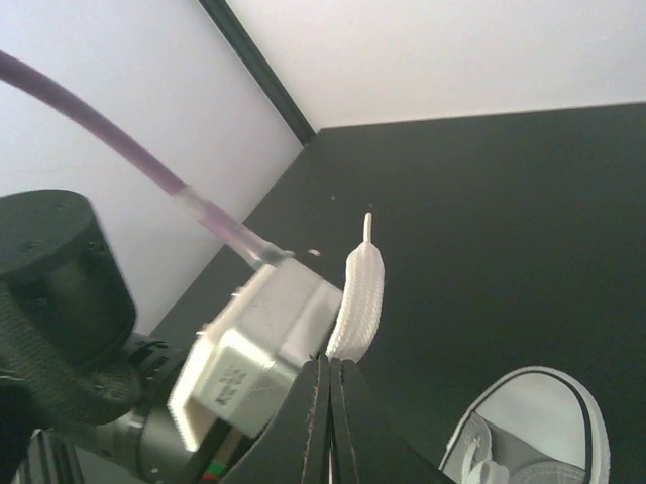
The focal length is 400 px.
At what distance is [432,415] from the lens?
33.1cm

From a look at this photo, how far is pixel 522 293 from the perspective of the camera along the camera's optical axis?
1.167ft

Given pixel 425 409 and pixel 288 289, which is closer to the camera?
pixel 288 289

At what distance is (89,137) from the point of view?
63.6 centimetres

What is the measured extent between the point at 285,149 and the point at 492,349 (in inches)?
25.51

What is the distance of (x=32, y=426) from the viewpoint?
0.617 ft

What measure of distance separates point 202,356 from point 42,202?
0.313 feet

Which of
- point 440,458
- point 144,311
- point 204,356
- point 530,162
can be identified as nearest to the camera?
point 204,356

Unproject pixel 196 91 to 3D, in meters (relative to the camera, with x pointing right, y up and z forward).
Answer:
(-0.227, 0.282, 0.729)

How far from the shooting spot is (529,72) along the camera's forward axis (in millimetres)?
479

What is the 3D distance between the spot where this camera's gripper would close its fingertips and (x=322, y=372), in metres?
0.02

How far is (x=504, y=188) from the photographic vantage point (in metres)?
0.45

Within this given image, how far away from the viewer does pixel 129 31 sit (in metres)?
0.65

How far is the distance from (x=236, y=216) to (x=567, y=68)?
608mm

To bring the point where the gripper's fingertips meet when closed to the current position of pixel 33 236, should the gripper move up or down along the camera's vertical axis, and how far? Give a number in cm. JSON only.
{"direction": "up", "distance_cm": 3.6}

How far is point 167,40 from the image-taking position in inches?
26.89

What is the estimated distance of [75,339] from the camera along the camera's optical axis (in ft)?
0.48

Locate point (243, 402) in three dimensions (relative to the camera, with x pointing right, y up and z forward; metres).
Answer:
(-0.021, -0.046, 0.112)

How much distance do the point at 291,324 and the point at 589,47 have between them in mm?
488

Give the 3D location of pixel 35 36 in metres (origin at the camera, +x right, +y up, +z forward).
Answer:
(-0.415, 0.303, 0.573)

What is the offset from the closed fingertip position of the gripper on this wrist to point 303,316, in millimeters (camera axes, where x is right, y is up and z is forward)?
(-7, 12, 21)

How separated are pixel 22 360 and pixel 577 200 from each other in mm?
446

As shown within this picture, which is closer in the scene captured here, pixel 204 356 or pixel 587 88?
pixel 204 356

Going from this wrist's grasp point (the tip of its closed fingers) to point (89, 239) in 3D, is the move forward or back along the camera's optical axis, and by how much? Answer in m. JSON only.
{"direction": "forward", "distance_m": 0.045}

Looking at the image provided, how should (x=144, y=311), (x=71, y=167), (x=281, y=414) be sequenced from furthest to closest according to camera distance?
(x=144, y=311) → (x=71, y=167) → (x=281, y=414)

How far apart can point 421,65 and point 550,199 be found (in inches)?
11.06

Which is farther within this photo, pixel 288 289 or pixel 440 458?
pixel 440 458
